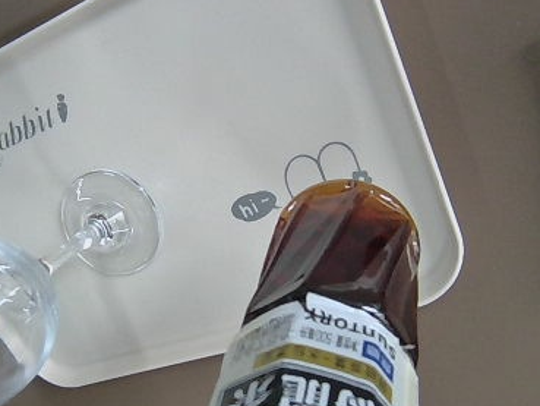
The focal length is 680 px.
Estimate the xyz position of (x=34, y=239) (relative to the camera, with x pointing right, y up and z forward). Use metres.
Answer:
(-0.159, -0.024, 0.443)

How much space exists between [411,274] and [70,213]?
245 millimetres

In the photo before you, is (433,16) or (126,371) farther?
(126,371)

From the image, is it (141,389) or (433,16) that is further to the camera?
(141,389)

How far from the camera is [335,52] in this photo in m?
0.359

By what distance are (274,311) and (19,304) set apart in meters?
0.119

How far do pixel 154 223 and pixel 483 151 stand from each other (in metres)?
0.191

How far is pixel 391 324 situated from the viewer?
23.2 cm

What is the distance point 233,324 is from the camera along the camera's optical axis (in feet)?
1.387

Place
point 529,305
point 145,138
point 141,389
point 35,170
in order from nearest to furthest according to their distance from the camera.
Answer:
point 529,305
point 145,138
point 35,170
point 141,389

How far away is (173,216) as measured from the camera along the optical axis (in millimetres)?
412

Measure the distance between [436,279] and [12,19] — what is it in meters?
0.288

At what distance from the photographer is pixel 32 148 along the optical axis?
1.387 feet

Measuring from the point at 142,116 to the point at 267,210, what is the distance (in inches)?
3.60

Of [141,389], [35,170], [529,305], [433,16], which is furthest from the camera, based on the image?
[141,389]

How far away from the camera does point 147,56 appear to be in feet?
1.265

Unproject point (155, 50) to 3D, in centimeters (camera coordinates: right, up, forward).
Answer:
(-6.4, 8.5, 38.3)

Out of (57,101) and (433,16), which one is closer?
(433,16)

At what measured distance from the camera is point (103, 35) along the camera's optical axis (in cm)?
38.9

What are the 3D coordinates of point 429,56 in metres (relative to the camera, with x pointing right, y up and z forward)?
(0.078, 0.072, 0.350)

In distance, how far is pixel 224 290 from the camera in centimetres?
41.7

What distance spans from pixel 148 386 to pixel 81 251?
0.348 ft

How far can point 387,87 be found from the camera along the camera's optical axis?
14.09 inches
